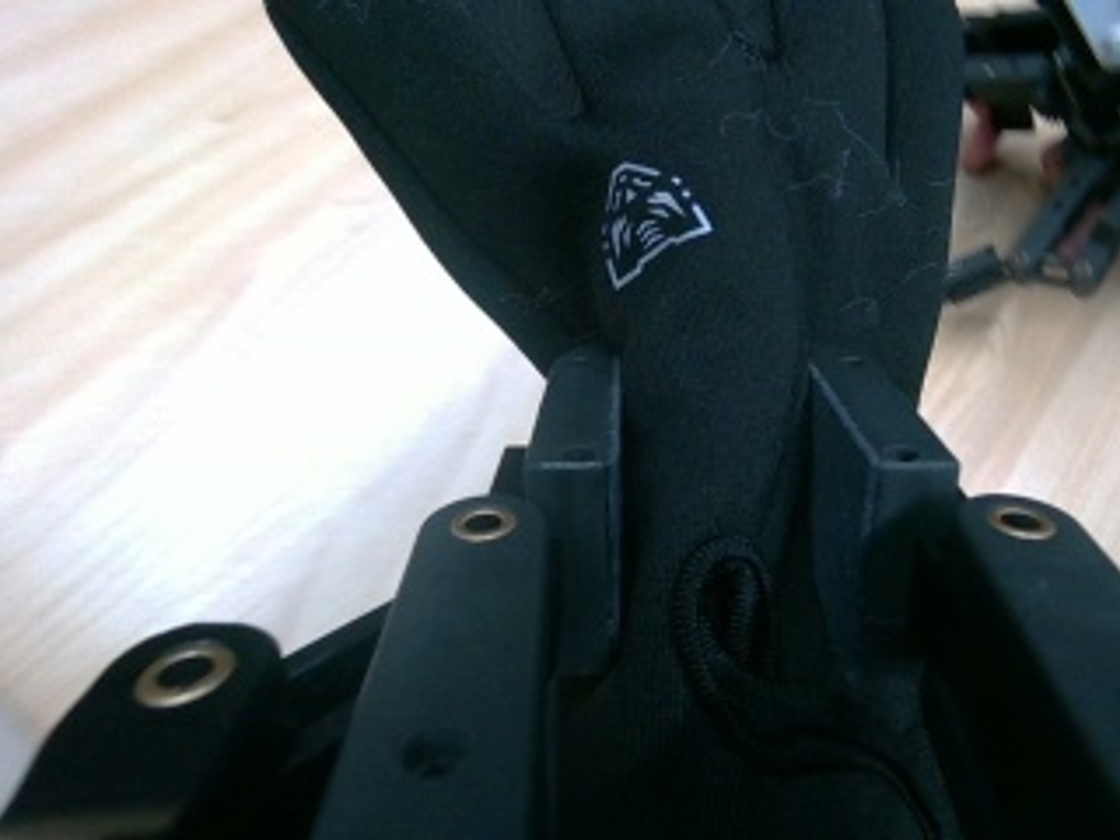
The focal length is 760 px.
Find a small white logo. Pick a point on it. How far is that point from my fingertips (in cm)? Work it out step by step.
Where the fingertips would meet: at (726, 433), depth ≈ 11.2 cm
Small white logo: at (656, 215), depth ≈ 10.2 cm
Ahead = object depth - fingertip depth = 10.2 - 11.2 = -1.0 cm
Right of the fingertips ≈ -1.0 cm
Down from the fingertips ≈ -3.0 cm
Distance = √(ahead² + right² + down²) = √((-1.0)² + (-1.0)² + (-3.0)²) = 3.3 cm
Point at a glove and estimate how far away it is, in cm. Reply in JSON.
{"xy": [666, 166], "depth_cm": 10.4}
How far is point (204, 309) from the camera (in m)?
0.270
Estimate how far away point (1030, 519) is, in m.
0.076
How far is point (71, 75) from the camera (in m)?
0.299
